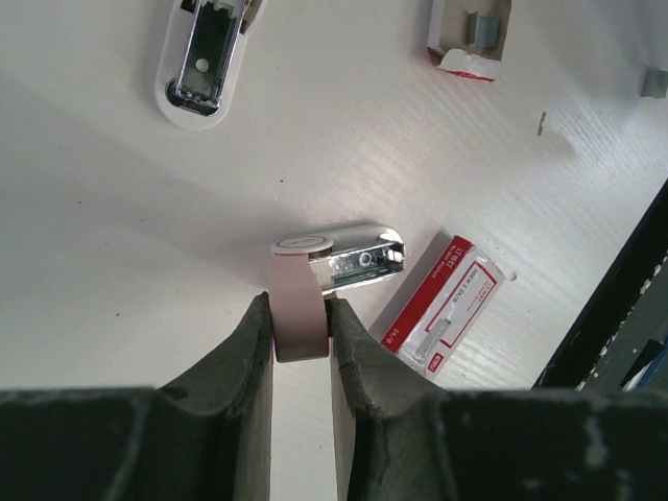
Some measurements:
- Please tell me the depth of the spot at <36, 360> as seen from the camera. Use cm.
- 16.5 centimeters
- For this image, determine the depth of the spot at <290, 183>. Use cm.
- 19.1 centimeters
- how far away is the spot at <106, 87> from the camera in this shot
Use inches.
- 6.0 inches
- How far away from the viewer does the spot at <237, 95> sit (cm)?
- 17.2 centimeters
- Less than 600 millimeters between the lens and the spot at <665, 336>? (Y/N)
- Y
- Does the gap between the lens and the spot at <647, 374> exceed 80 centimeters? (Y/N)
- N
